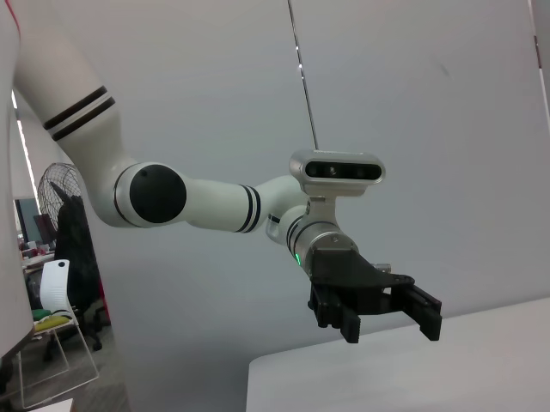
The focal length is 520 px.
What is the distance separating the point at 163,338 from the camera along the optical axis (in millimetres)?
901

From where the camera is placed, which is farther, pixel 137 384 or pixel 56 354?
pixel 56 354

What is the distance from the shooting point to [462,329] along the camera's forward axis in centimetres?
85.3

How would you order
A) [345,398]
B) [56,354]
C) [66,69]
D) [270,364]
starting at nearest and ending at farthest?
[66,69] → [345,398] → [270,364] → [56,354]

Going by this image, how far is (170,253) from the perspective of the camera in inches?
34.98

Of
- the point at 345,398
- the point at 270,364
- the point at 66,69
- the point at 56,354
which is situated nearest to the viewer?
the point at 66,69

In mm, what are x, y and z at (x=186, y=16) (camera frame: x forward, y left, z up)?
(859, 154, 313)

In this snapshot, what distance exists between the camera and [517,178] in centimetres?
92.3

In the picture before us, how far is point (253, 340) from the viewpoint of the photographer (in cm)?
91.2

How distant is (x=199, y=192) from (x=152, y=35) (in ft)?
1.427

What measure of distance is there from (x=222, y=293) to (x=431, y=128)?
0.463 metres

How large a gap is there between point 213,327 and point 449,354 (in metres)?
0.388

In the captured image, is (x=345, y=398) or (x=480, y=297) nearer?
(x=345, y=398)

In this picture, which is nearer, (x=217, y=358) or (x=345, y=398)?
(x=345, y=398)

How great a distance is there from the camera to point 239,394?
91.3 centimetres

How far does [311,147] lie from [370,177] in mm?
368

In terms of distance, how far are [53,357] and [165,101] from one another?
2.545 m

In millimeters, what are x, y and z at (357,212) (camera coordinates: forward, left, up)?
(910, -134, -9)

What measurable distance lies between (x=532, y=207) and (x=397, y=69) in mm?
343

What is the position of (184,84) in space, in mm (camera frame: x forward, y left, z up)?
(870, 161, 205)

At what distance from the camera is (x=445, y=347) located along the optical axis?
2.601ft

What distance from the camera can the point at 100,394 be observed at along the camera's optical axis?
2.289 metres

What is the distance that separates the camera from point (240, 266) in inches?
35.41
